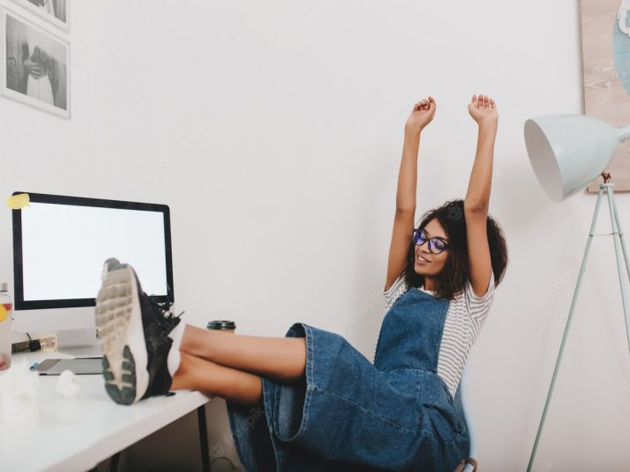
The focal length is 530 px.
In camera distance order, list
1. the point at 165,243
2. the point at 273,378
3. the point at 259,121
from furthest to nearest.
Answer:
the point at 259,121
the point at 165,243
the point at 273,378

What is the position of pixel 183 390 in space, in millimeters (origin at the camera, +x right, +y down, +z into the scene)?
(-254, 298, 1022)

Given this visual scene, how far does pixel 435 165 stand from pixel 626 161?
61cm

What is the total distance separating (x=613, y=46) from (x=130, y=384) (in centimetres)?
178

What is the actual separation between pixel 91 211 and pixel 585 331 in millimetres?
1603

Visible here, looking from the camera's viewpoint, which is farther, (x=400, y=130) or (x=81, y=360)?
(x=400, y=130)

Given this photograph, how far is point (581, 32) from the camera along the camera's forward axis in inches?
69.9

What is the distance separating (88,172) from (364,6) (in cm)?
128

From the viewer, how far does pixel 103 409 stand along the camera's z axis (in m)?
0.86

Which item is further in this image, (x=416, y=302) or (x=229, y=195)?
(x=229, y=195)

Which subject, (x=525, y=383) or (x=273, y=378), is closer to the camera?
(x=273, y=378)

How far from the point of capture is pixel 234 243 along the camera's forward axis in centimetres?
205

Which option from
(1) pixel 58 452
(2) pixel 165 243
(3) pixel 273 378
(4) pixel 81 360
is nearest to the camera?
(1) pixel 58 452

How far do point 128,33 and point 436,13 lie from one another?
1256mm

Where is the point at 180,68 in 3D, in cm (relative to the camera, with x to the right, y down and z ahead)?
(-55, -68, 216)

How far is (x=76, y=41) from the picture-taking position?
2.12m

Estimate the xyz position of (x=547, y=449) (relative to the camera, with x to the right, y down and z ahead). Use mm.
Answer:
(769, 708, 1760)

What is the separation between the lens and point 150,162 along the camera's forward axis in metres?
2.16

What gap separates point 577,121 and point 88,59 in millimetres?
1847

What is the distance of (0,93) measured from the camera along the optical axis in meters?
1.72

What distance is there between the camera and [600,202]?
1665 mm

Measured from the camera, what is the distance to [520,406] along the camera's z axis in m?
1.79

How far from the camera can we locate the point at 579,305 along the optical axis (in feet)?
5.78
